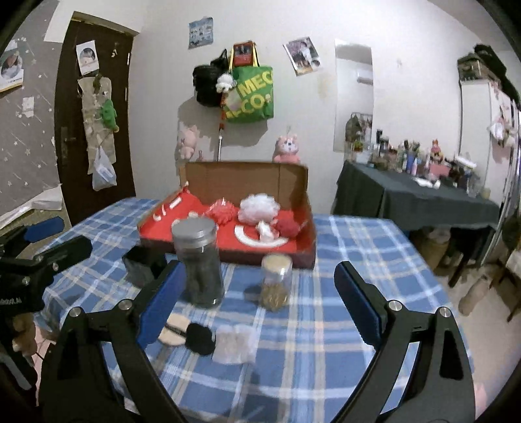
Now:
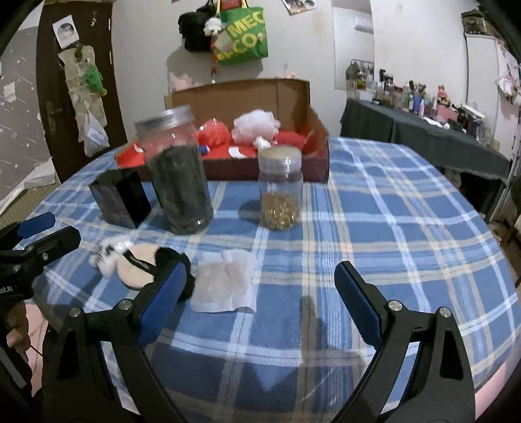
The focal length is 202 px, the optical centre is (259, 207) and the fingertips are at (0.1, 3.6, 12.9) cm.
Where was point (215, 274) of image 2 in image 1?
[228, 341]
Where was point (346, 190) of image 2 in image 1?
[327, 277]
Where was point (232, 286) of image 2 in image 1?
[239, 348]
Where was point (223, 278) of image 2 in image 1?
[234, 343]
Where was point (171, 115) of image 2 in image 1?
[202, 237]
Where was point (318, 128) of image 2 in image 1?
[310, 220]
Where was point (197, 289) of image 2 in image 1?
[217, 349]
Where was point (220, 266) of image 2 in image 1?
[231, 335]
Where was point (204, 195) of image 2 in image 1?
[220, 284]
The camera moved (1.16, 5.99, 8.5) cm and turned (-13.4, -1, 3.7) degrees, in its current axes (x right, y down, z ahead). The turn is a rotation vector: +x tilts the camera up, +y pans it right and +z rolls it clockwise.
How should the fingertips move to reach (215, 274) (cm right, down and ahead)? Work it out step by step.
Same point in image 1: (228, 341)
Lens distortion: too large to triangulate
Estimated depth: about 15.4 cm
Right of the camera: about -3.5 cm
Down from the camera: about 5.5 cm
Offset = (right, down, depth) - fingertips = (-3.5, 5.5, 15.4) - (0.1, 3.6, 12.9) = (-3.6, 1.9, 2.5) cm
Between the fingers? no
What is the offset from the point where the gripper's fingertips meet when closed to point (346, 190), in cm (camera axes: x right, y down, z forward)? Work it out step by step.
Same point in image 1: (327, 277)
Lens distortion: too large to triangulate
Estimated depth: about 26.1 cm
Right of the camera: about 12.2 cm
Down from the camera: about -2.3 cm
Offset = (right, down, depth) - fingertips = (12.2, -2.3, 26.1) - (0.1, 3.6, 12.9) = (12.1, -5.9, 13.2) cm
Between the fingers? no
